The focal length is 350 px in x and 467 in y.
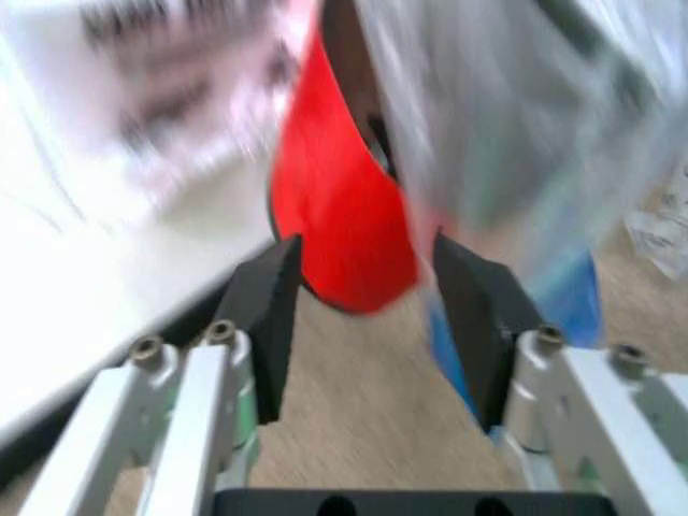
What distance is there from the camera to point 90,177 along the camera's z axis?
0.282 meters

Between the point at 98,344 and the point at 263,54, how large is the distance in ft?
1.019

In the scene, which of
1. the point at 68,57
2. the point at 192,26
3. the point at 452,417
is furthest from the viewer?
the point at 452,417

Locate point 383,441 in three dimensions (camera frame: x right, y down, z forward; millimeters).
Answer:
(48, 161, 417)

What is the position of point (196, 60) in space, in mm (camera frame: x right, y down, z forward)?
(-142, -145, 337)

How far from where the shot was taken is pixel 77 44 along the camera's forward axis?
259 millimetres

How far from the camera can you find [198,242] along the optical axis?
1.470 ft

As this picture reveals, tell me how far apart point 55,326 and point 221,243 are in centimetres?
18.9

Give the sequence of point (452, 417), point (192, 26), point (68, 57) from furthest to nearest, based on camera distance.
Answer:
1. point (452, 417)
2. point (192, 26)
3. point (68, 57)

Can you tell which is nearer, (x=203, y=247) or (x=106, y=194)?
(x=106, y=194)

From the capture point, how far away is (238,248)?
1.619 ft

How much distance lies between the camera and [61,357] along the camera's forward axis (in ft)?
1.219

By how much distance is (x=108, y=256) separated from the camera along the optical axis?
379 millimetres

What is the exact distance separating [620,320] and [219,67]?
588 mm

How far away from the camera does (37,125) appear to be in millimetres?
249

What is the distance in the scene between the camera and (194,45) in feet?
1.087

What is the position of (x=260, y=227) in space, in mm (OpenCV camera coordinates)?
(-119, -37, 510)

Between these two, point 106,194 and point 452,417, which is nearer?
point 106,194

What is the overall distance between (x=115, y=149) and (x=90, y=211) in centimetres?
4.4

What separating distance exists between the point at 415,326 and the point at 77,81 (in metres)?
0.446

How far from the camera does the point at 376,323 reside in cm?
53.4

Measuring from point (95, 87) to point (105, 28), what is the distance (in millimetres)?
35

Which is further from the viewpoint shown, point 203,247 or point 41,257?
point 203,247
